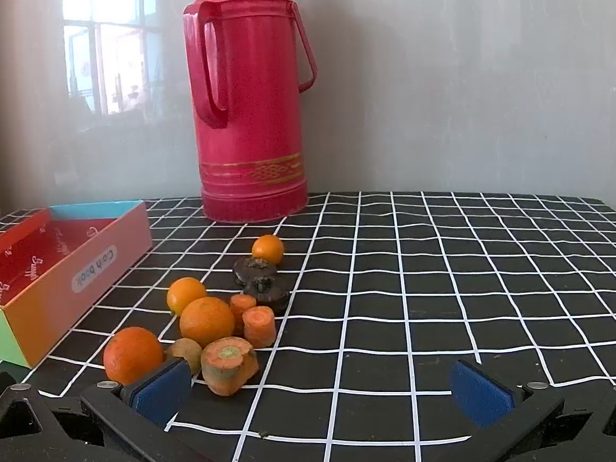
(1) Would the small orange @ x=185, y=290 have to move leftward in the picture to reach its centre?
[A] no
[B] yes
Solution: [A] no
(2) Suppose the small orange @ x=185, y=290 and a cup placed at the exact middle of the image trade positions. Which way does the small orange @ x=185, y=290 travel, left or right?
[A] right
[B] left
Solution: [A] right
